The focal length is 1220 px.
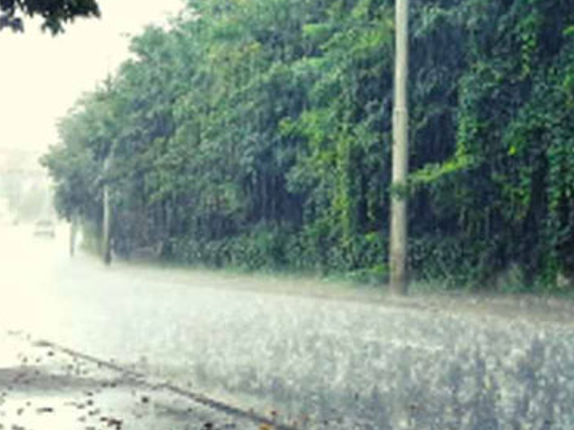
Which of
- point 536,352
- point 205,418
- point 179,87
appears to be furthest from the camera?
point 536,352

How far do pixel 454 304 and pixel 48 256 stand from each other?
528cm

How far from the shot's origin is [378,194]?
36.2ft

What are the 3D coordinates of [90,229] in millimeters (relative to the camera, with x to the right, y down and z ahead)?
(-1552, 113, 9626)

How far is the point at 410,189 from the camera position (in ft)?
39.0

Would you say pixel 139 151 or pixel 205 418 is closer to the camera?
pixel 205 418

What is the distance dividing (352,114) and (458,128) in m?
1.17

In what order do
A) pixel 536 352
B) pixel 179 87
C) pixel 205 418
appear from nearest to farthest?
pixel 205 418 → pixel 179 87 → pixel 536 352

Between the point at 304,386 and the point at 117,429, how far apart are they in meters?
2.32

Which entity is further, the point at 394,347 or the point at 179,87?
the point at 394,347

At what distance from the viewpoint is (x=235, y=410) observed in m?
8.15

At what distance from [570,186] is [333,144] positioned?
225 centimetres

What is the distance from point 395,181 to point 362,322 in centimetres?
488

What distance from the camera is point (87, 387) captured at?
9388mm

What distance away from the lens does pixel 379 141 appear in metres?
11.8

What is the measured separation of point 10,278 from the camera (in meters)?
12.8

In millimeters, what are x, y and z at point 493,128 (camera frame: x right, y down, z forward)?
(2190, -917, 12962)

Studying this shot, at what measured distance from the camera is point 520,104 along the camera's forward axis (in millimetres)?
13668

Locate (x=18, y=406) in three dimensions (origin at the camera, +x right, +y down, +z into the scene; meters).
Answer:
(-1.80, 1.29, 8.22)

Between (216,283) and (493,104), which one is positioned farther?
(493,104)

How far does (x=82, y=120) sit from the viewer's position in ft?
27.9

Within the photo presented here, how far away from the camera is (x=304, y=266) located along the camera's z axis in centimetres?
1075

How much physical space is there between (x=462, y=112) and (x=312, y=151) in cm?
319
